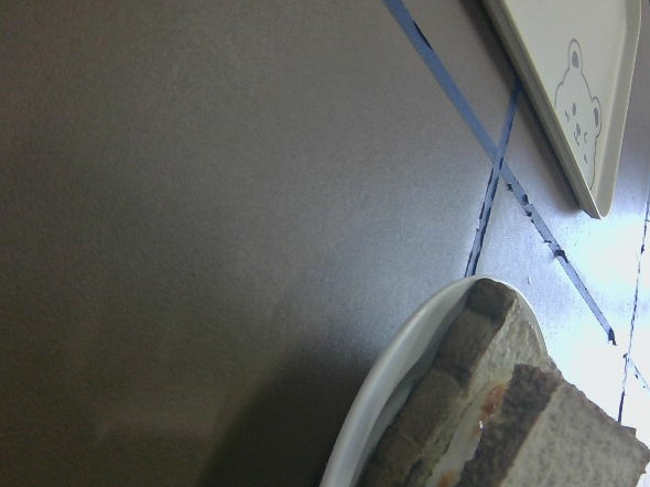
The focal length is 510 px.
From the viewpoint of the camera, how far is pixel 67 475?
4.73 inches

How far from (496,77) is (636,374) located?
468mm

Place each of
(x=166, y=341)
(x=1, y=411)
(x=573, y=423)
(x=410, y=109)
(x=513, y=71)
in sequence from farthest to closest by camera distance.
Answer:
1. (x=513, y=71)
2. (x=410, y=109)
3. (x=573, y=423)
4. (x=166, y=341)
5. (x=1, y=411)

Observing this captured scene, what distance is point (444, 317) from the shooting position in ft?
0.578

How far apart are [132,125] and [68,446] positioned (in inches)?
3.06

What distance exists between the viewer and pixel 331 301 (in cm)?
18.6

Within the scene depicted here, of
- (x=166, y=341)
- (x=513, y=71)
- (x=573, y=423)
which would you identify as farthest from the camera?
(x=513, y=71)

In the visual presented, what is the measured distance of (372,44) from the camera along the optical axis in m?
0.198

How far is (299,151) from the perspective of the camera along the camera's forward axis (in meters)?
0.171

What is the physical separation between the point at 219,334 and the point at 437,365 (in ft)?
0.244

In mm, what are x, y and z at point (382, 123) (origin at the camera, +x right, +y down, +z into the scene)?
(23, -48, 205)

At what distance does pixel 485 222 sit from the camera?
278mm

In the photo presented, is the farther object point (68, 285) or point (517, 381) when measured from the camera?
point (517, 381)

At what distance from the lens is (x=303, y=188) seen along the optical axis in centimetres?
17.3

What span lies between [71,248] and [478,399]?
12.9 centimetres

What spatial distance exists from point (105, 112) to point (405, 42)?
0.138 m

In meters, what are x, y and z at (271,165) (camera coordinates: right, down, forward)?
(-0.017, -0.025, 0.162)

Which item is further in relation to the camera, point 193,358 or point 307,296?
point 307,296

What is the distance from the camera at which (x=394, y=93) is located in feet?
0.692

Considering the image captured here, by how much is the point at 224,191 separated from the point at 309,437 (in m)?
0.092

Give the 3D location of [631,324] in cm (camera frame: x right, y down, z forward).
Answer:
(33.6, 8.9, 55.5)

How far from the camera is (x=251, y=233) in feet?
0.515
